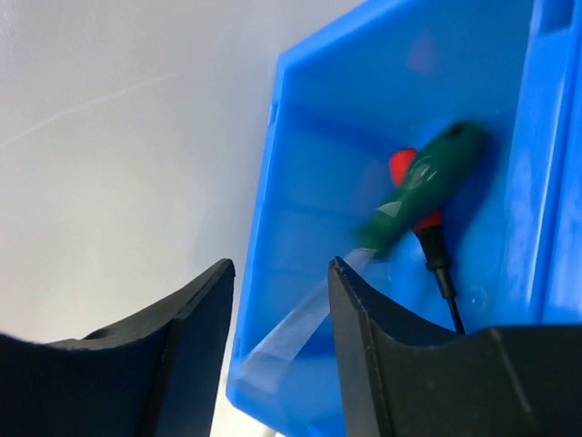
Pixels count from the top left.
The camera is separated from the blue bin at pixel (300, 137) by 0.207 m.
Between the spot at pixel (295, 409) and the spot at pixel (55, 28), the one that comes first in depth is the spot at pixel (55, 28).
Measured from the camera, the spot at pixel (430, 93) is 0.189 m away.
A string stretched from the spot at pixel (430, 93) to the blue bin at pixel (300, 137) would measure 0.073 m.
distance from the spot at pixel (335, 392) to the spot at pixel (523, 215) is roughly 0.178 m
Of the spot at pixel (523, 215) and the spot at pixel (335, 392), the one farther from the camera is the spot at pixel (335, 392).
The estimated depth of the spot at pixel (126, 242) from the camera is 0.212 m.
